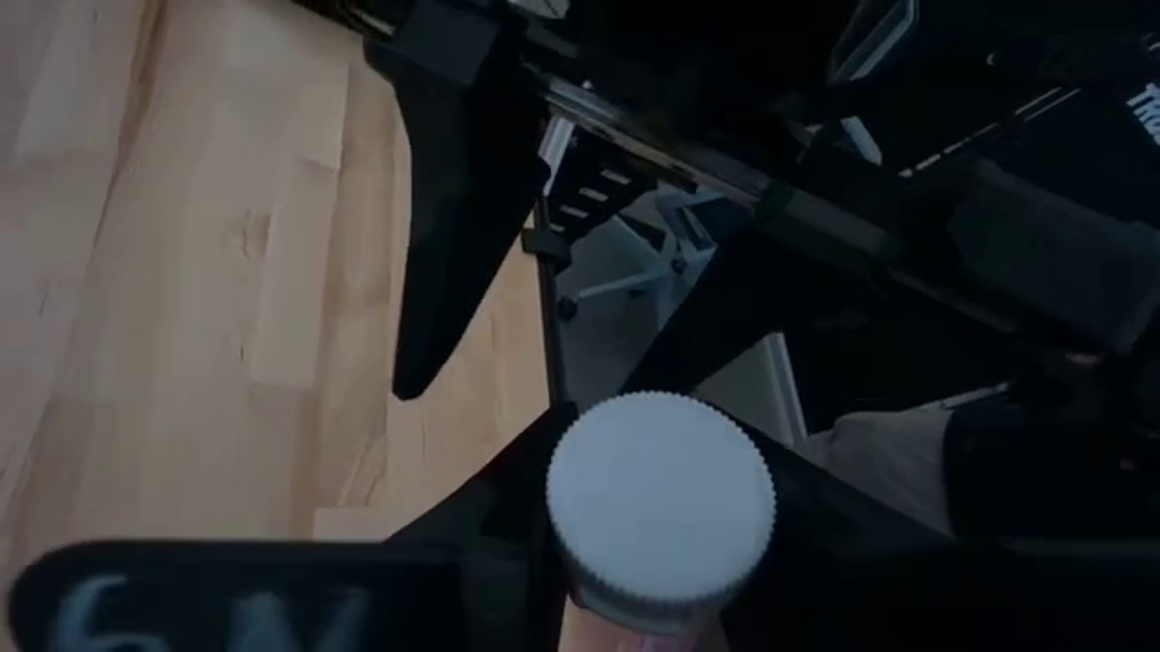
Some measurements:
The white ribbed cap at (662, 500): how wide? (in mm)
27 mm
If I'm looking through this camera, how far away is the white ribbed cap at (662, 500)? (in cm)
Depth: 6.8 cm.
